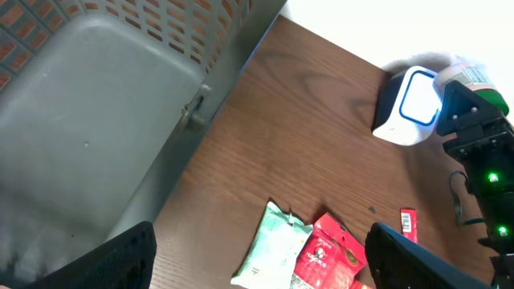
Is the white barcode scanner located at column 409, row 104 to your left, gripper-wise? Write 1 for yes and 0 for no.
0
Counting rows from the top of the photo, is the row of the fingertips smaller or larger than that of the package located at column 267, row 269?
The row number is smaller for the fingertips.
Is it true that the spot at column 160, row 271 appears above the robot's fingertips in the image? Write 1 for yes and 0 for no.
0.
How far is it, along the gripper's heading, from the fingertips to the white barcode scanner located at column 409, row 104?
35.9cm in the pointing direction.
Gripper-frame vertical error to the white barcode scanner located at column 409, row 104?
Shift 6.2cm down.
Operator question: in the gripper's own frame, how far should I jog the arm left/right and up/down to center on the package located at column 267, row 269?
You'd move 1.2cm right and 26.0cm down.
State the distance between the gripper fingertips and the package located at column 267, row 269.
It's 32.3cm.
